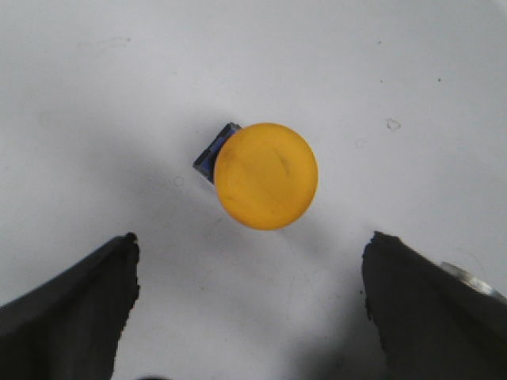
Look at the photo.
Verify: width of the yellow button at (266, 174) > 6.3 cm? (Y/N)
N
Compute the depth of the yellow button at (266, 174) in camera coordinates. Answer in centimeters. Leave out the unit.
13.9
